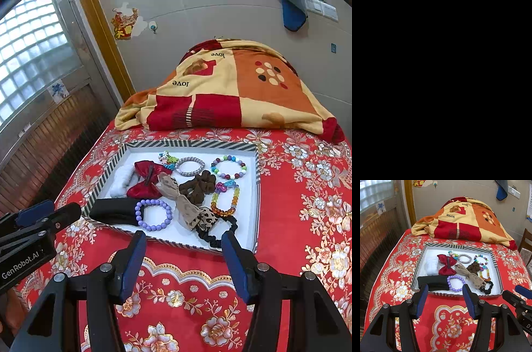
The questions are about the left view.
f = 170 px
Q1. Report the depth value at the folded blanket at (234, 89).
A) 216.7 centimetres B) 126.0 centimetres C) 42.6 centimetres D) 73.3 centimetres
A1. C

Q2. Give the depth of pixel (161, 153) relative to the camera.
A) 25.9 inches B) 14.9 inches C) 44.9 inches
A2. B

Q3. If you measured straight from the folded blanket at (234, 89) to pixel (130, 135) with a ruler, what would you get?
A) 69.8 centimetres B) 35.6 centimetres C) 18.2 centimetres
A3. B

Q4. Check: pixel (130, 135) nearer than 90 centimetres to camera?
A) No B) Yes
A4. B

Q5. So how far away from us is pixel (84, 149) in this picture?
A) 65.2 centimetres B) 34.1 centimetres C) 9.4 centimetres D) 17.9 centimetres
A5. A

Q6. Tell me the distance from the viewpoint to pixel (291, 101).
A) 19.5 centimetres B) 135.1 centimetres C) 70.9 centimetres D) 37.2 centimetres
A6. D

